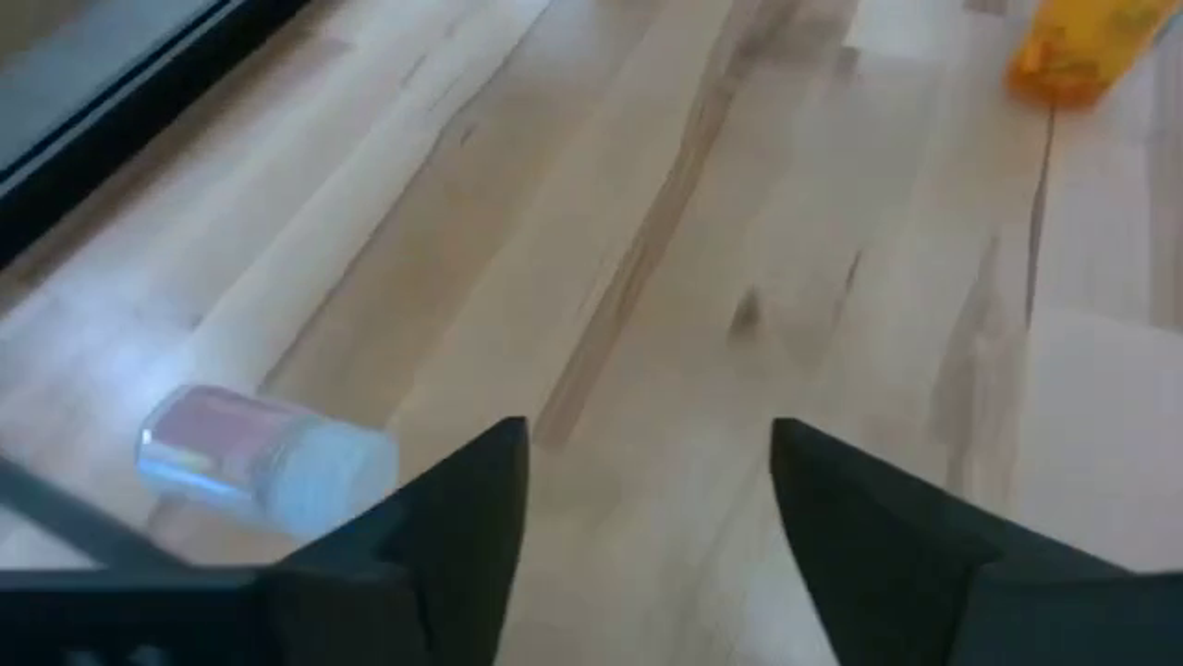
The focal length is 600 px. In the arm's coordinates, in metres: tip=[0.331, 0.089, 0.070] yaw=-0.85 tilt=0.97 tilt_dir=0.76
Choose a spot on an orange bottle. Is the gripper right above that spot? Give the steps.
Orange bottle: pixel (1091, 36)
Where the gripper would land: (648, 549)
Offset right in the picture: about 0.172 m
Offset up in the picture: about 0.170 m
Picture right, in the arm's axes = (cos(yaw), sin(yaw)) = (cos(-0.85), sin(-0.85)) = (0.660, -0.751)
Picture up, in the arm's axes = (-sin(yaw), cos(yaw)) = (0.751, 0.660)
Move = offset right * picture right + offset up * picture up = 0.172 * (0.660, -0.751) + 0.170 * (0.751, 0.660) = (0.241, -0.017) m
Goal = tip + move = (0.331, 0.089) + (0.241, -0.017) = (0.572, 0.072) m
Distance to move = sqrt(0.241^2 + (-0.017)^2) = 0.242 m
Lined up (within 0.02 m)? 0.242 >= 0.02, so no
